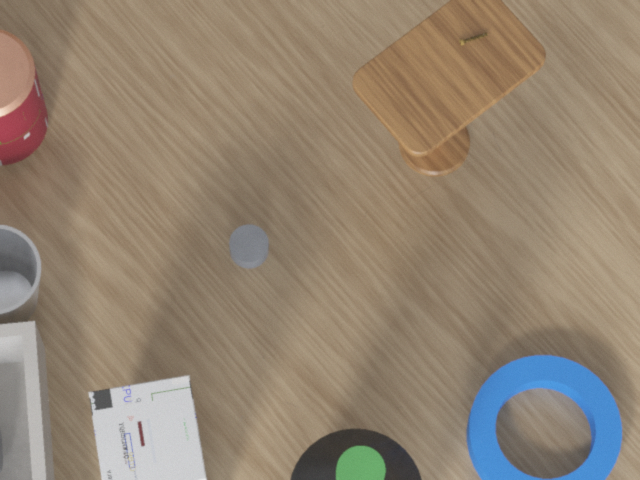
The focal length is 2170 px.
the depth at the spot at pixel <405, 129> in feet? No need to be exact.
Roughly 5 ft
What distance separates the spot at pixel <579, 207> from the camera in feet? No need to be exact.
Roughly 6 ft
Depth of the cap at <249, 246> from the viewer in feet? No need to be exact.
Roughly 6 ft
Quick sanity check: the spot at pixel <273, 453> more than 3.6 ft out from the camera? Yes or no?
Yes
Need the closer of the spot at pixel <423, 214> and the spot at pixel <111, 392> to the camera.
The spot at pixel <111, 392>
